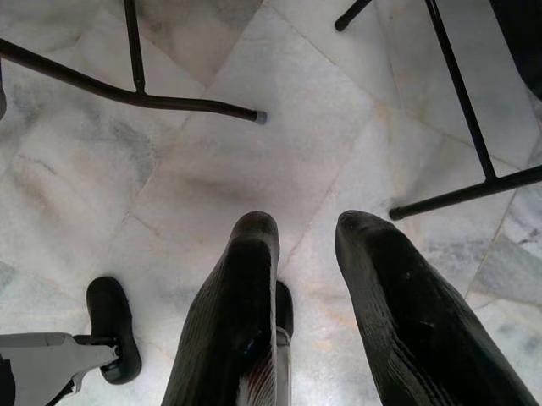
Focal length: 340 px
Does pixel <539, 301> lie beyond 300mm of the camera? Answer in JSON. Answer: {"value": true}
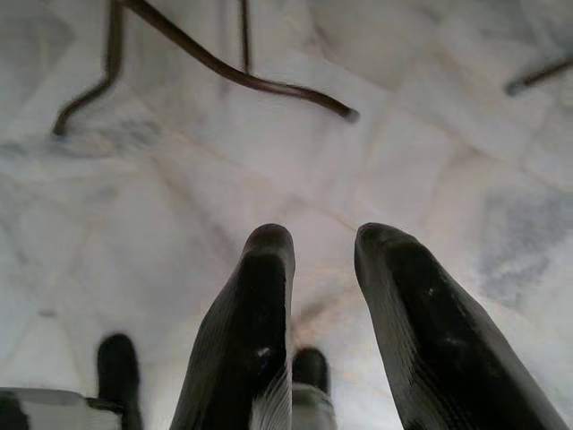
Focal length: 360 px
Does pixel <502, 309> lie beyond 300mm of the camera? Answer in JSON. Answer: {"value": true}
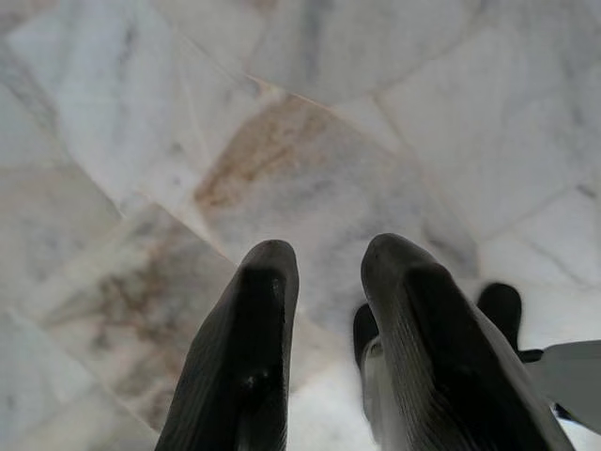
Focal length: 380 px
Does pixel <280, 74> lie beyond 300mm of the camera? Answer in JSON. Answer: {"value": true}
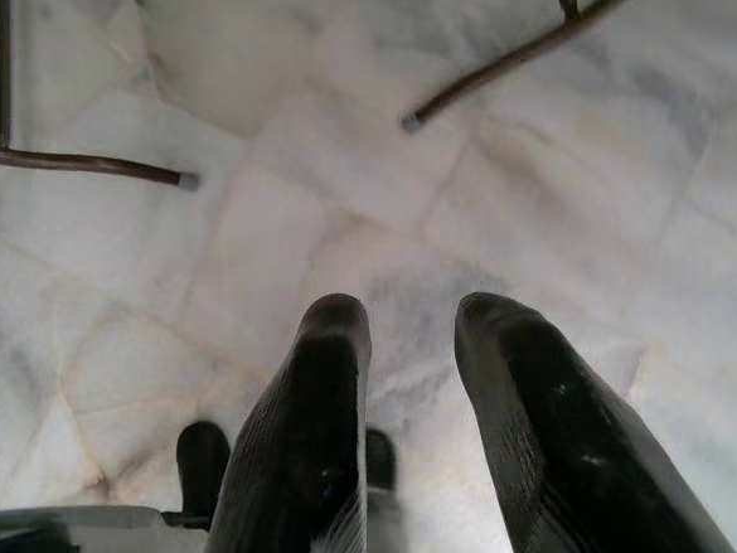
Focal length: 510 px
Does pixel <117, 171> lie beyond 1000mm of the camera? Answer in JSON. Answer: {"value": false}
